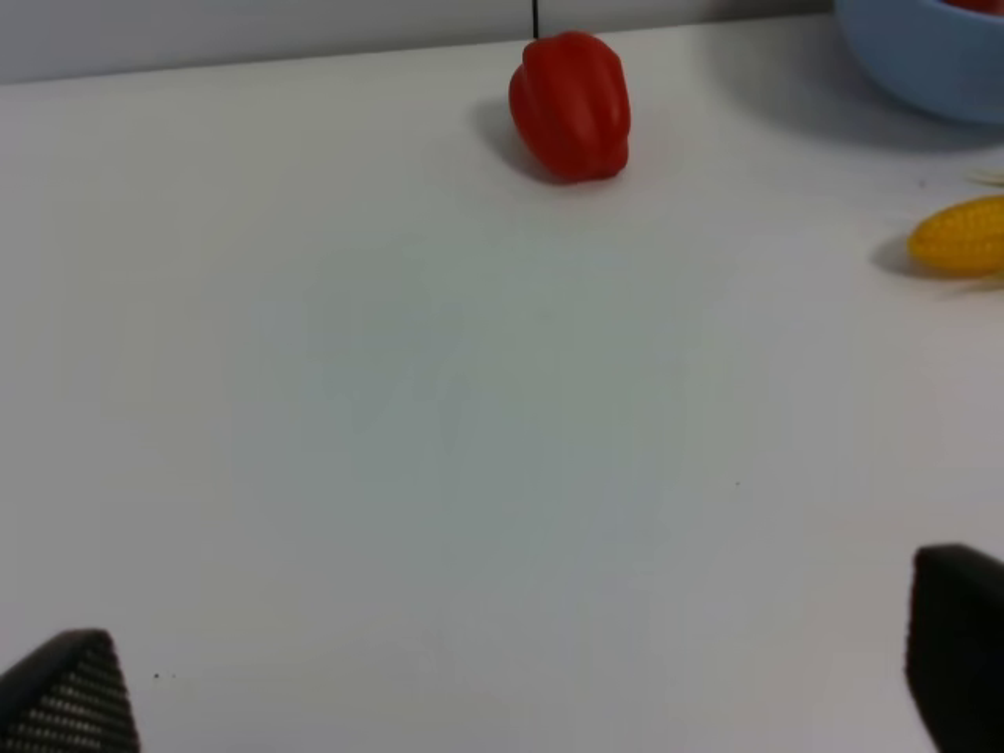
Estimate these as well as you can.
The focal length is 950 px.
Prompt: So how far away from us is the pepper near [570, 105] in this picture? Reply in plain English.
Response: The range from the camera to the pepper near [570, 105] is 53.2cm.

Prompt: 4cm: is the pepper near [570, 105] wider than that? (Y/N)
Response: Y

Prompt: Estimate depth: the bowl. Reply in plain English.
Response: The camera's distance to the bowl comes out to 50.5cm.

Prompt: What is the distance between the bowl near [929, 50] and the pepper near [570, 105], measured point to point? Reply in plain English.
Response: Measured in 3D, the distance from the bowl near [929, 50] to the pepper near [570, 105] is 18.9cm.

